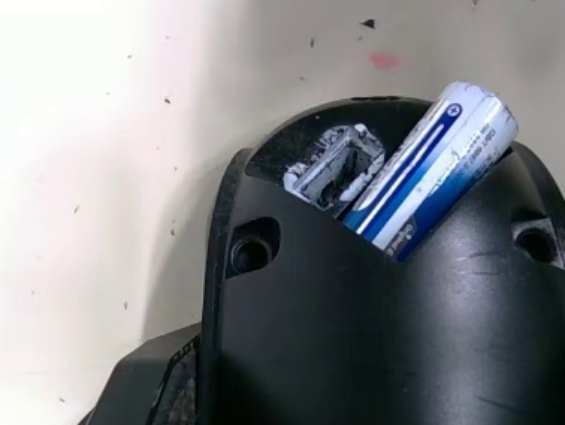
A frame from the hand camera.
- Determine the length of the battery at (467, 132). In centimetres, please.
- 3 centimetres
